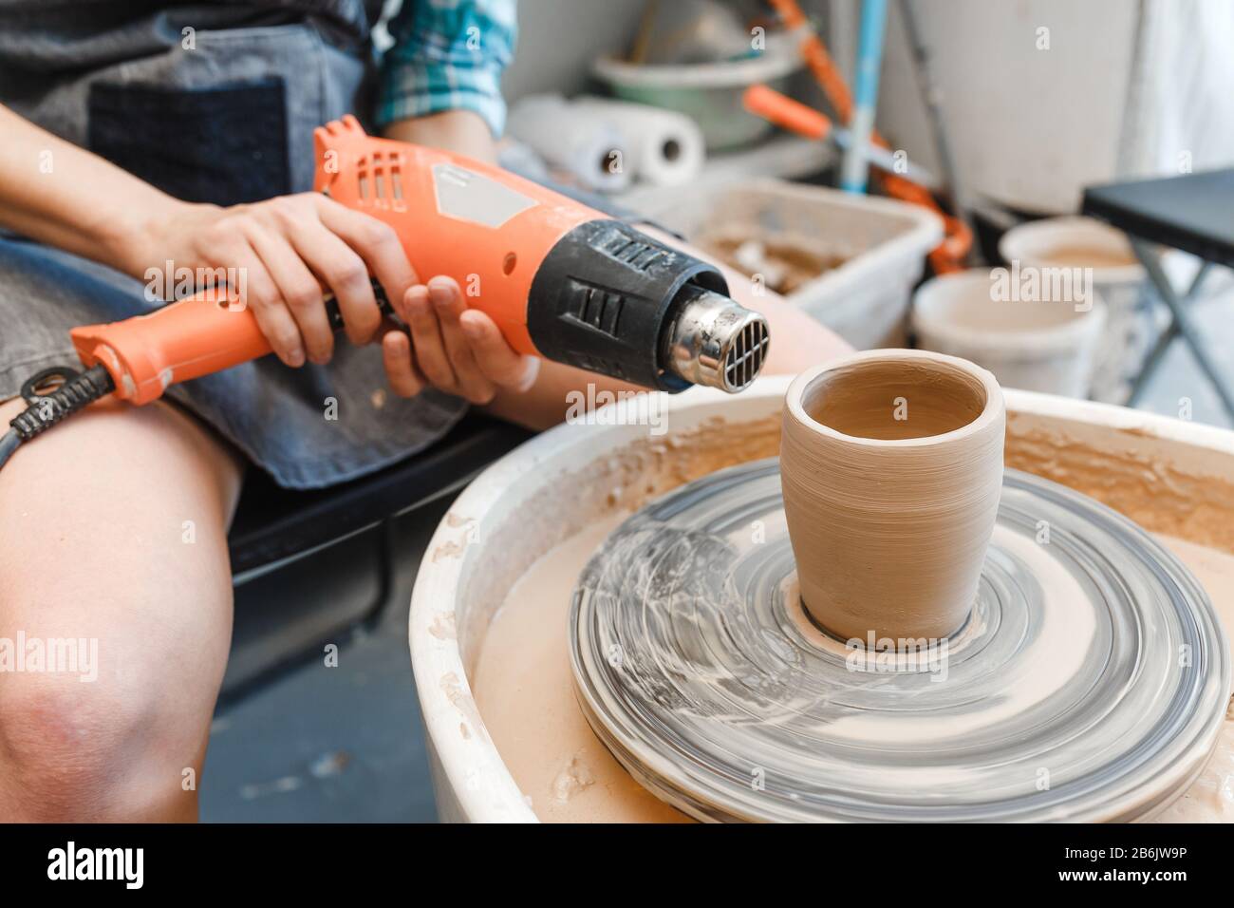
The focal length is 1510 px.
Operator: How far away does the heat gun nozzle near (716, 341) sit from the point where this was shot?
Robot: The depth is 0.665 meters.
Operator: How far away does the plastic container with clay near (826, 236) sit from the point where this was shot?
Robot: The depth is 1.551 meters.
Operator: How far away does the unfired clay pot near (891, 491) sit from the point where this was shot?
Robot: The depth is 0.608 meters.
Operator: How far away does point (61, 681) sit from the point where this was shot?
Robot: The depth is 0.629 meters.
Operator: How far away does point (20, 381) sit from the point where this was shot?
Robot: The depth is 0.742 meters.
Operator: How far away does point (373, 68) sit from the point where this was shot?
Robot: The depth is 0.961 meters.
